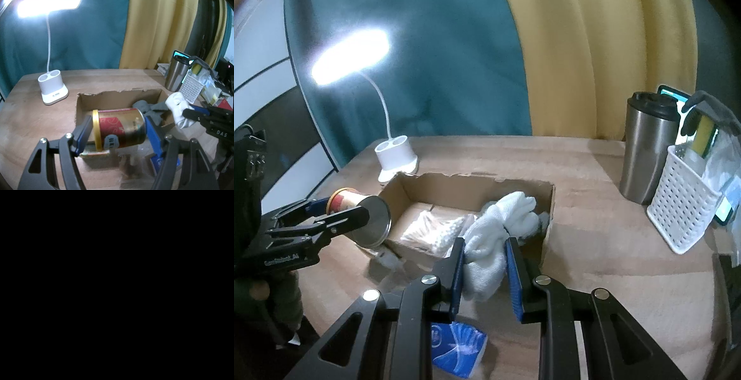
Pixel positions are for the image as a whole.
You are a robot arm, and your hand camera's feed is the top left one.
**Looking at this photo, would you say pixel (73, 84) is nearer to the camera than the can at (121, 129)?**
Nope.

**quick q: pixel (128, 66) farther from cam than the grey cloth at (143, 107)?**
Yep.

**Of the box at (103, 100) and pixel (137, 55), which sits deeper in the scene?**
Looks like pixel (137, 55).

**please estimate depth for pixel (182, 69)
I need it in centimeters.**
It's 31.3 cm away.

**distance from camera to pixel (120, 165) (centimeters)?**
About 16.8 cm.

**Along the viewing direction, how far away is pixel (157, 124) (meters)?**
0.214 m from the camera.

